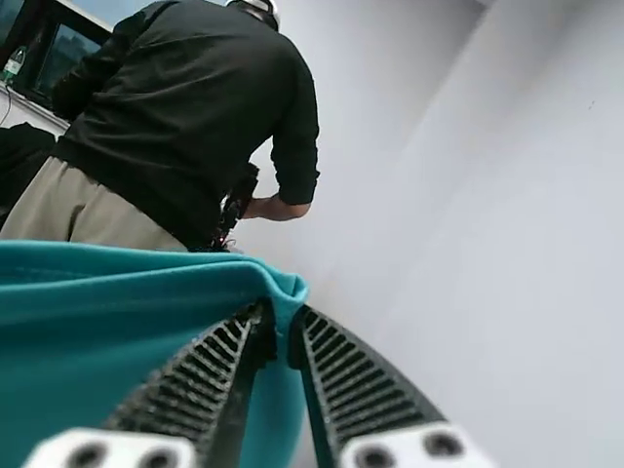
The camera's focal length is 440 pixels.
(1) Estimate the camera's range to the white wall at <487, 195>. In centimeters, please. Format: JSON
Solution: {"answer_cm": 149.8}
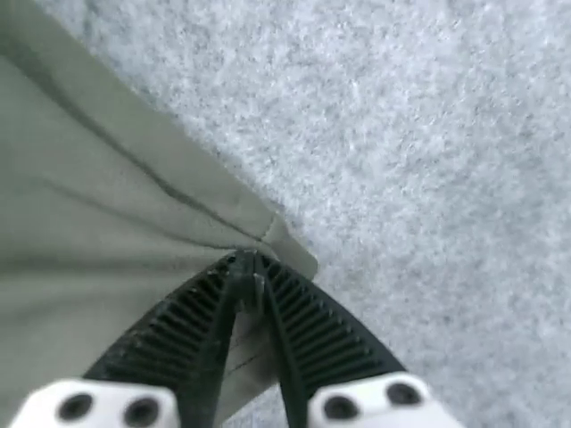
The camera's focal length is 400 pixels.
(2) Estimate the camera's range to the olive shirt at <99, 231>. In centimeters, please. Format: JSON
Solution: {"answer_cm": 13.3}
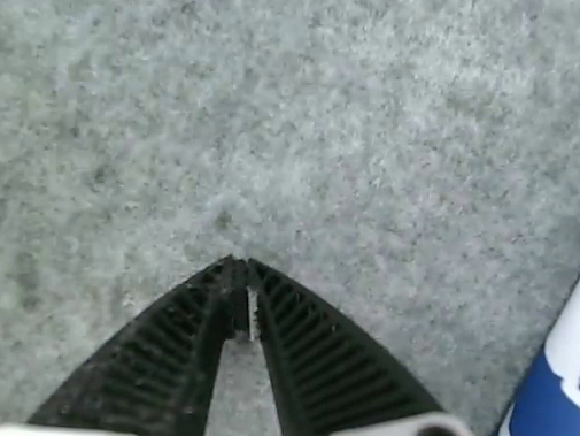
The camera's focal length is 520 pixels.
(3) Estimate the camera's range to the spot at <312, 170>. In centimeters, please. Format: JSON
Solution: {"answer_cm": 12.6}
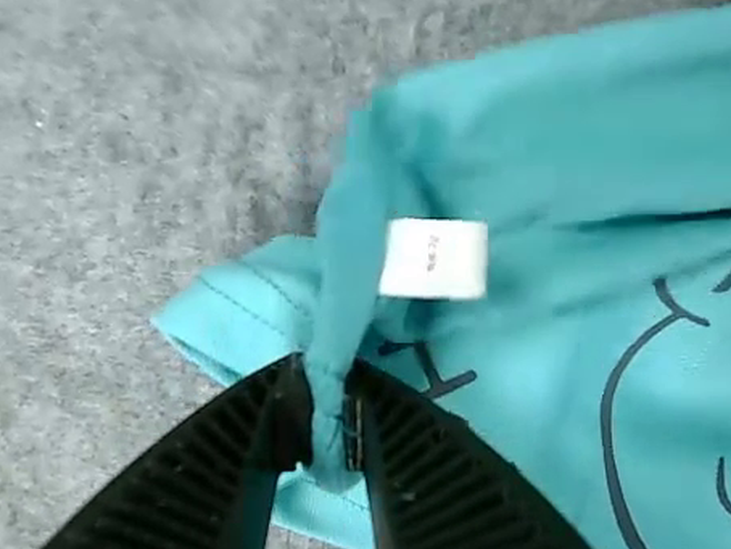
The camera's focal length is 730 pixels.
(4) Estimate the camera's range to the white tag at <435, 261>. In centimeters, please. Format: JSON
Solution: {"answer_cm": 13.8}
